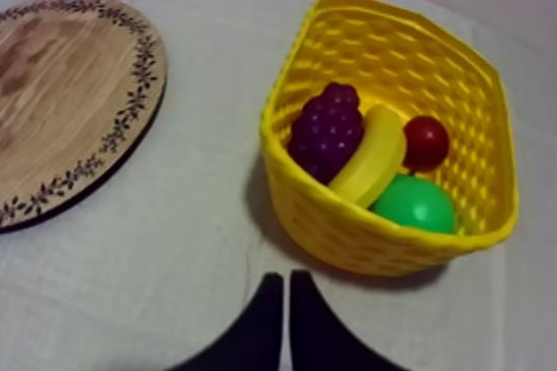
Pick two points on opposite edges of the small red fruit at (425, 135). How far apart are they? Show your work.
Physical span: about 4.9 cm
Endpoints: (425, 116), (425, 171)
Span in the image = 171 - 116 = 55 px
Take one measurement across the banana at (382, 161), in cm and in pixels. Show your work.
Physical span: about 3.3 cm
Endpoints: (358, 149), (397, 169)
Span in the image = sqrt((397 - 358)^2 + (169 - 149)^2) = 44 px
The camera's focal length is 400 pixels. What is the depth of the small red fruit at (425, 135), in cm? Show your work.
Depth = focal length * physical span / span in the image = 400 * 4.9 / 55 = 35.6 cm
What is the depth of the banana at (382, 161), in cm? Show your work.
Depth = focal length * physical span / span in the image = 400 * 3.3 / 44 = 30.0 cm
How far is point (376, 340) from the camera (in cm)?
27.5
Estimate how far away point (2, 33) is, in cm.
33.2
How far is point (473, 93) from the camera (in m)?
0.333
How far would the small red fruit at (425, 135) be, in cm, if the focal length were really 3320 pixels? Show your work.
Depth = focal length * physical span / span in the image = 3320 * 4.9 / 55 = 295.8 cm
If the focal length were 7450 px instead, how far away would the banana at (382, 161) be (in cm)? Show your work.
Depth = focal length * physical span / span in the image = 7450 * 3.3 / 44 = 558.8 cm
